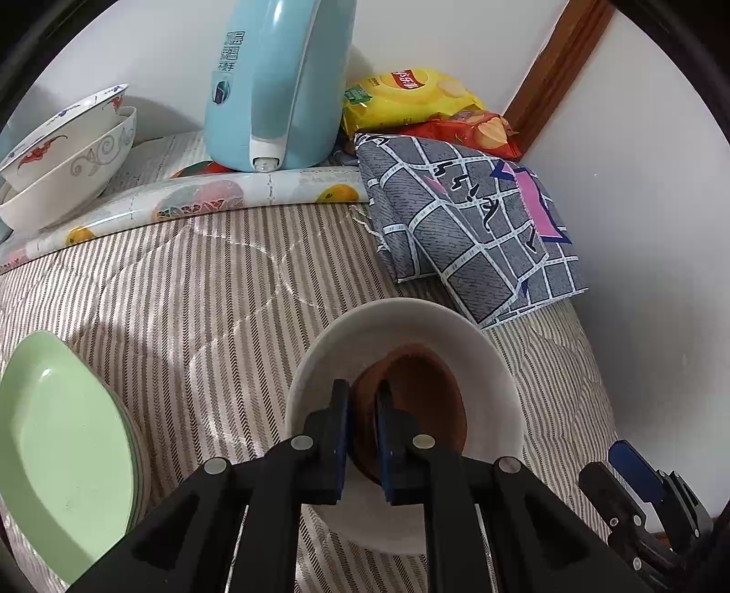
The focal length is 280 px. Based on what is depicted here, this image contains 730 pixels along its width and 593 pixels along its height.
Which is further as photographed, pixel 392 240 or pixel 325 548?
pixel 392 240

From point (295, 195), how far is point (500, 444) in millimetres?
231

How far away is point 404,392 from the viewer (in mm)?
130

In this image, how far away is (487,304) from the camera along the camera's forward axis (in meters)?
0.170

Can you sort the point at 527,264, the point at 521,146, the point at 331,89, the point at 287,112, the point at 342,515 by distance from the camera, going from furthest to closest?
the point at 521,146 → the point at 527,264 → the point at 331,89 → the point at 287,112 → the point at 342,515

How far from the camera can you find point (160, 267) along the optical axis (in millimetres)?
168

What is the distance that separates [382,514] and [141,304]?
0.196m

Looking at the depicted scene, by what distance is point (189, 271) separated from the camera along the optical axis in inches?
6.89

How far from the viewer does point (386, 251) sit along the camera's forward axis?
0.224m

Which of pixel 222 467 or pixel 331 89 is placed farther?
pixel 331 89

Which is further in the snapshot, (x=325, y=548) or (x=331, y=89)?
(x=331, y=89)

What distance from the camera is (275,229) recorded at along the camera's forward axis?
213 mm

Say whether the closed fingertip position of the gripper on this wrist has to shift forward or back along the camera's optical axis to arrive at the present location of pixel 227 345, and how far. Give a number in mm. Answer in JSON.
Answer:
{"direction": "forward", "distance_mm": 30}

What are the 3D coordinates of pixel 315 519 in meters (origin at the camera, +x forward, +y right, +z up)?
(0.126, -0.025, -0.114)

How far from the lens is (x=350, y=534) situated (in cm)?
8.4

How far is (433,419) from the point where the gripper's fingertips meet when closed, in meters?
0.041

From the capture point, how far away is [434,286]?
23.0 cm

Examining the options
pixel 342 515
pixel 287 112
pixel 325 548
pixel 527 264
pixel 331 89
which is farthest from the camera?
pixel 527 264

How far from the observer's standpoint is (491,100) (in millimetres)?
348

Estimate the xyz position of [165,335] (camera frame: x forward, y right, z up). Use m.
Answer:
(0.150, -0.126, -0.012)

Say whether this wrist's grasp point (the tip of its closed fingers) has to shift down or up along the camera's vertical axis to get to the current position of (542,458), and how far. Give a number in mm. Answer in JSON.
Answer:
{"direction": "down", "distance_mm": 86}

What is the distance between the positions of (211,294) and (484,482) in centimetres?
18.5

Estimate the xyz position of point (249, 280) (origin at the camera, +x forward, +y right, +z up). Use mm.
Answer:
(185, -78, 26)

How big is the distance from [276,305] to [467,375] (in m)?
0.128

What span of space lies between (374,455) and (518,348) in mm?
191

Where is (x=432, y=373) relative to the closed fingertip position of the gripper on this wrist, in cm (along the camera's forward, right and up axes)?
(0.0, 3.5, 0.8)

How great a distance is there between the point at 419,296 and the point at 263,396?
0.138 meters
